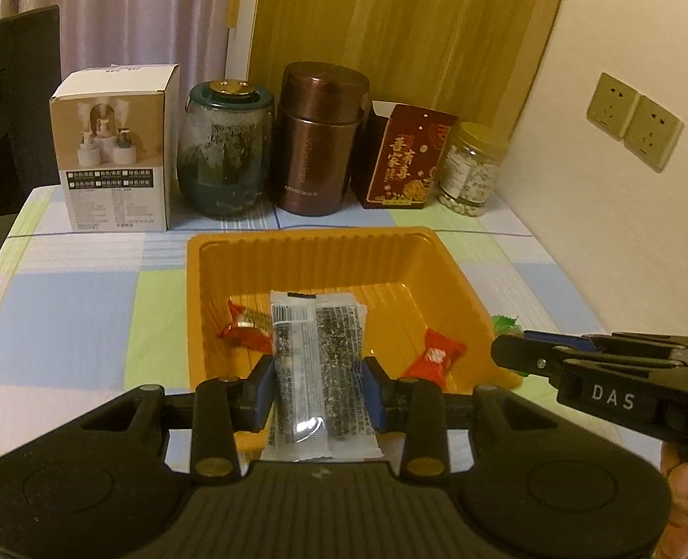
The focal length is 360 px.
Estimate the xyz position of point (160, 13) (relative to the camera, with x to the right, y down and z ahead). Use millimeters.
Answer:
(-587, -880, 837)

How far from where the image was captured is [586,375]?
0.124 m

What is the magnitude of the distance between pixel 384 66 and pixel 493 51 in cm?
20.6

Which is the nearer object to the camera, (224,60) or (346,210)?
(346,210)

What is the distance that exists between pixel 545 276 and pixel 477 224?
0.145 metres

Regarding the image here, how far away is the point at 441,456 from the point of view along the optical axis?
6.6 cm

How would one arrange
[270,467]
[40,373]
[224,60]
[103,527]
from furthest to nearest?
[224,60], [40,373], [270,467], [103,527]

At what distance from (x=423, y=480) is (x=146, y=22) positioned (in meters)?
1.369

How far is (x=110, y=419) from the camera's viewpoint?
0.072 metres

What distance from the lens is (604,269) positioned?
47.0 cm

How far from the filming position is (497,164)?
53.1 centimetres

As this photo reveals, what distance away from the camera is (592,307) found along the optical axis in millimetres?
496

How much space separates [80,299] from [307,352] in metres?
0.299

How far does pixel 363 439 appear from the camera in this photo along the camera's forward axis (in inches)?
5.43

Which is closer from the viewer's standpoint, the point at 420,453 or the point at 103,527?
the point at 103,527

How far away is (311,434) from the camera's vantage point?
135 mm

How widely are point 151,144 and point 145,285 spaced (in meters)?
0.150

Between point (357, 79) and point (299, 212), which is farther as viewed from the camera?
point (299, 212)

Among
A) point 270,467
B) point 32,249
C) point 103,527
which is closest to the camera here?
point 103,527

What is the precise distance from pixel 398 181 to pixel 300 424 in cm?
43.3

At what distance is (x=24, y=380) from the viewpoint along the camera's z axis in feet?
0.734

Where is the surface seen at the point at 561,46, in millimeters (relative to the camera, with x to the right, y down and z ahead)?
(397, -411, 458)

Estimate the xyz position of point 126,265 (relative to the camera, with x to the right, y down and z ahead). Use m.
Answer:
(-0.241, -0.016, 0.353)
